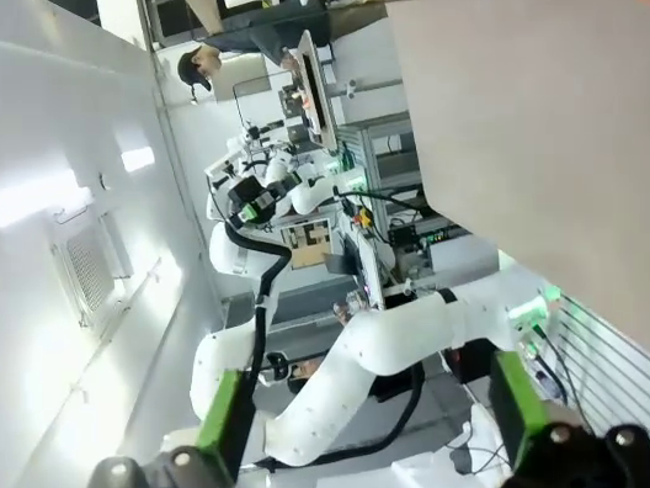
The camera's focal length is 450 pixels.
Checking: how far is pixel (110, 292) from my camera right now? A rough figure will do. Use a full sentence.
From the lens, pixel (110, 292) is about 299 cm away.
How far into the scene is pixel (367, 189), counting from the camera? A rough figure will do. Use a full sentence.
Pixel (367, 189) lies at roughly 207 cm from the camera.
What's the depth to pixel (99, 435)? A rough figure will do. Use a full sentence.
The distance from the camera to pixel (99, 435) is 231 cm.
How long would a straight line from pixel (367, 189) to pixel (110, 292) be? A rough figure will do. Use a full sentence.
The actual distance between pixel (367, 189) and pixel (110, 292) is close to 208 cm.
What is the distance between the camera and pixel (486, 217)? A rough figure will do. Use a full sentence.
Measured from the camera, pixel (486, 217) is 72 cm away.
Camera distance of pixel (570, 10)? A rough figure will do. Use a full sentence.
Relative to the camera, pixel (570, 10) sits at a depth of 34 cm.
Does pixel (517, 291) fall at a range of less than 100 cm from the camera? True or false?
true
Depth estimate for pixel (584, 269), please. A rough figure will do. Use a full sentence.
The range from the camera to pixel (584, 269) is 45 cm.
